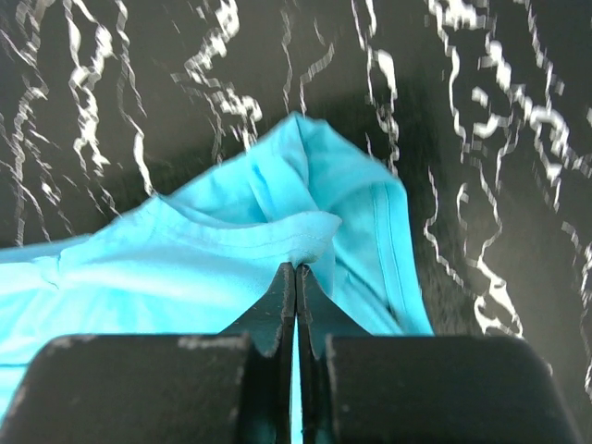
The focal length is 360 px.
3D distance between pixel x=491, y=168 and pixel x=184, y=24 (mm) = 249
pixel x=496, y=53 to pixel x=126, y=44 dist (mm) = 275
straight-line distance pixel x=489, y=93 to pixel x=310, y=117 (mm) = 121
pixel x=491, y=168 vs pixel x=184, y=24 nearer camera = pixel x=491, y=168
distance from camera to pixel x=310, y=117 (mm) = 261
